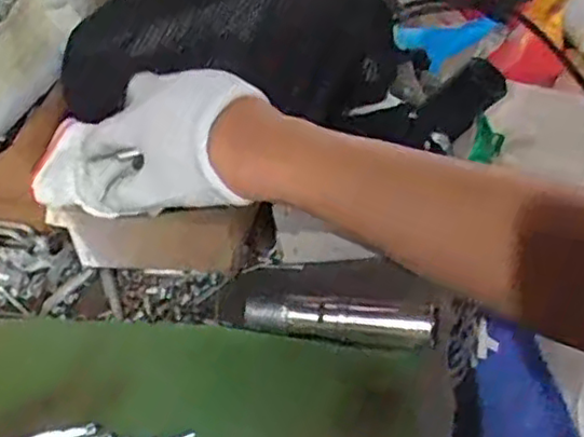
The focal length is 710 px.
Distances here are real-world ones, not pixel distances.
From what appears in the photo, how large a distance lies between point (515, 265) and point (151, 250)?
25.8 centimetres

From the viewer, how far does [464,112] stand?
0.557m

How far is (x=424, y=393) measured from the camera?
44.5 centimetres

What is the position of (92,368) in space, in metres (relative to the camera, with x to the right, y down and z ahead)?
(-0.168, 0.126, 0.588)

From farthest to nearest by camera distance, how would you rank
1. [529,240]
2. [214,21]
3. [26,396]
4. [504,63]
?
[504,63] → [26,396] → [214,21] → [529,240]

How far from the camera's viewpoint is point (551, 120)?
1.103 m

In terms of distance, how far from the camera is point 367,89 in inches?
20.22

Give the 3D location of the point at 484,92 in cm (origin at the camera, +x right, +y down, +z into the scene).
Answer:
(14.3, -9.5, 53.9)

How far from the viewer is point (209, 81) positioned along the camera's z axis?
416 mm

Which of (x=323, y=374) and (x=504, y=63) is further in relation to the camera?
(x=504, y=63)

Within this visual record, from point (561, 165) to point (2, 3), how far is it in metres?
0.929

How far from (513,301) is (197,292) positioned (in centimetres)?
22.4

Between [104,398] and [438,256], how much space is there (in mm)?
334

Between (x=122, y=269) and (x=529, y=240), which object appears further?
(x=122, y=269)

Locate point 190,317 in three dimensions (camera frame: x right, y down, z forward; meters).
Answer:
(-0.072, 0.070, 0.499)

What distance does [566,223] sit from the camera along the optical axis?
36.8cm

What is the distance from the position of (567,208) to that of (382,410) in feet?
0.539

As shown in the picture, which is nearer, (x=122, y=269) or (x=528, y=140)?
(x=122, y=269)

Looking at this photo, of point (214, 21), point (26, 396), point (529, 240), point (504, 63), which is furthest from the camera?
point (504, 63)

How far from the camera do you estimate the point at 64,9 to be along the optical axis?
1.321 metres

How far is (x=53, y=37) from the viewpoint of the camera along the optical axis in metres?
0.523

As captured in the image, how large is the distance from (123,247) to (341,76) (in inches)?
8.00

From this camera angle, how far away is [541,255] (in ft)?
1.232
